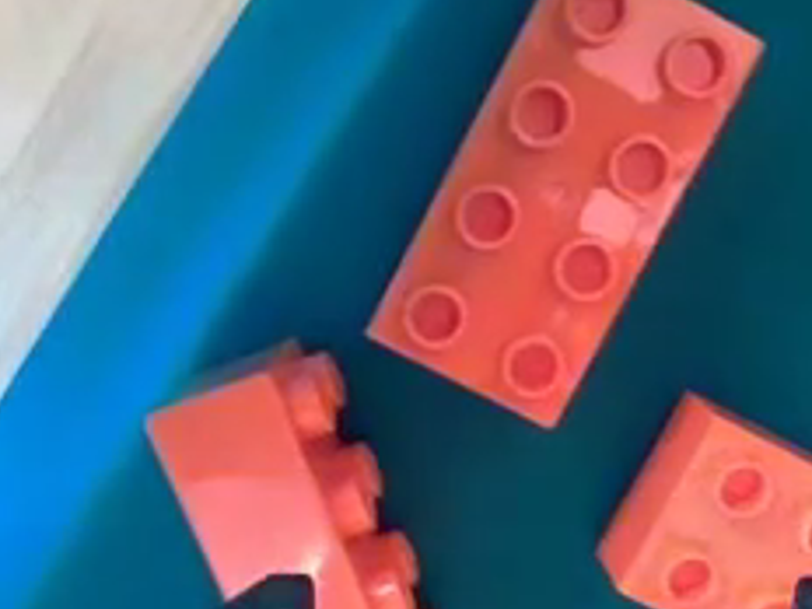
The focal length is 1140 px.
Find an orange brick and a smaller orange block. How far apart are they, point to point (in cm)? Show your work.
Orange brick: pixel (628, 64), depth ~ 16.0 cm
Smaller orange block: pixel (278, 484), depth ~ 16.3 cm
Difference across the image ~ 7.8 cm
Depth difference = 16.3 - 16.0 = 0.3 cm
Distance = sqrt(difference across the image**2 + depth difference**2) = sqrt(7.8**2 + 0.3**2) = 7.8 cm
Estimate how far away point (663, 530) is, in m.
0.175
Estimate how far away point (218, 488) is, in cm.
16.2
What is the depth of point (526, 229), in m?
0.165
